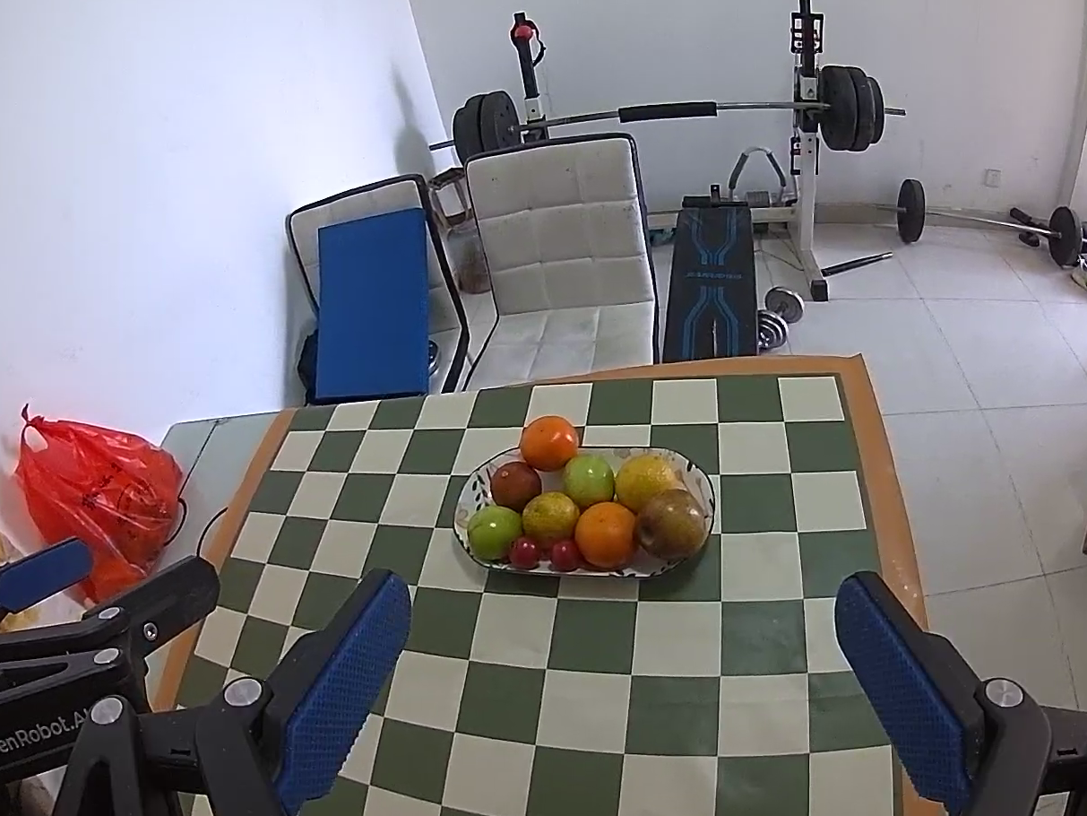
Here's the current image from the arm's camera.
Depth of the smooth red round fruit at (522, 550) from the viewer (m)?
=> The smooth red round fruit at (522, 550) sits about 0.526m away.
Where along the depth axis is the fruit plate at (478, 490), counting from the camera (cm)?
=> Looks like 61.4cm.
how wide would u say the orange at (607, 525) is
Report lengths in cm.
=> 5.7cm, roughly.
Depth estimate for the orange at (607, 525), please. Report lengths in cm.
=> 51.9cm.
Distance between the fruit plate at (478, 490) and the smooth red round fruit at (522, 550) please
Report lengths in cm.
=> About 12.0cm.
